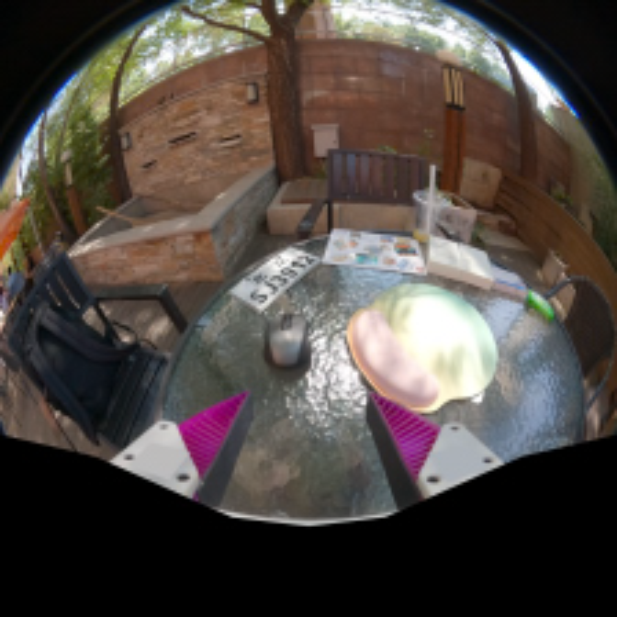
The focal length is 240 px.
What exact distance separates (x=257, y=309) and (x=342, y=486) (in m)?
0.28

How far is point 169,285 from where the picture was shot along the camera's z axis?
1.73m

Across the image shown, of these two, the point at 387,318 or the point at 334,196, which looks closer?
the point at 387,318

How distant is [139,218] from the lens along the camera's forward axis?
2.92m

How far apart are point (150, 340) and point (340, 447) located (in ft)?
5.02

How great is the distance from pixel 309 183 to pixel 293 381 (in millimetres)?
2710

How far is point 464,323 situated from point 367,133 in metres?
3.21

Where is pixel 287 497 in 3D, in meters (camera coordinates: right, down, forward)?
(-0.021, 0.189, 0.183)

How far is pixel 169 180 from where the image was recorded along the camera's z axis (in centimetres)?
285.4

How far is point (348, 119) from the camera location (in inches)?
93.97

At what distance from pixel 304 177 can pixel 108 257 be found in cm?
253.5

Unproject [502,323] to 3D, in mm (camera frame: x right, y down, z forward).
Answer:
(348, 29, 326)

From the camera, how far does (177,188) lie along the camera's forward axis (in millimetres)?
2949

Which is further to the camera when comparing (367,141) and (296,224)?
(367,141)

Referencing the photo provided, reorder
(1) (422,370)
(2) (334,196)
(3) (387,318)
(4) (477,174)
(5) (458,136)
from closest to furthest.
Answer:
(1) (422,370) < (3) (387,318) < (2) (334,196) < (5) (458,136) < (4) (477,174)

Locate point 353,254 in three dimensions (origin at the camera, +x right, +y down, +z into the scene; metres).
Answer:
(0.093, -0.110, 0.486)

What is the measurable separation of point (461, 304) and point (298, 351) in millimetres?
296

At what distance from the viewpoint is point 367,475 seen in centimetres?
19.6

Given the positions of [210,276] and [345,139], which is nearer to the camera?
[210,276]

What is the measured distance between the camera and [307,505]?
6.91 inches

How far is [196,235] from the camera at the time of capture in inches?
56.70

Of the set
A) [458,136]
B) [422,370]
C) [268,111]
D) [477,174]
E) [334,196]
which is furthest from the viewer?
[477,174]

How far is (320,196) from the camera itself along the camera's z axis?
2.12 m
